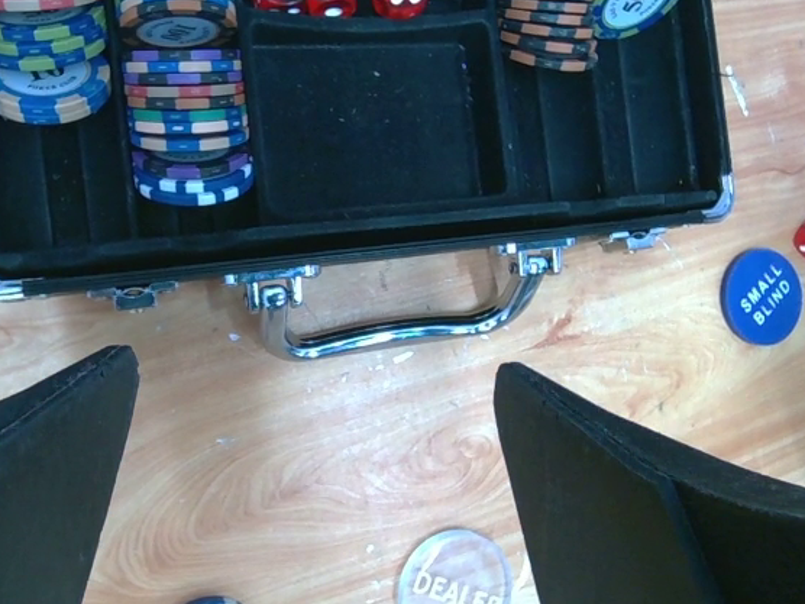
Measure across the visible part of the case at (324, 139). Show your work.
Physical size: about 12.8 cm
Opposite edges: (324, 19), (324, 355)
Size in pixels = 355 - 19 = 336 px
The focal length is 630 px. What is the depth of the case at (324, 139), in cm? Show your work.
Depth = focal length * physical size / size in pixels = 630 * 12.8 / 336 = 24.0 cm
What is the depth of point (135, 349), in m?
0.233
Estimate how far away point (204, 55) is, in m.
0.198
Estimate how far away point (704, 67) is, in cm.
26.2
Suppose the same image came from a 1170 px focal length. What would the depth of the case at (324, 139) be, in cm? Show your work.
Depth = focal length * physical size / size in pixels = 1170 * 12.8 / 336 = 44.6 cm
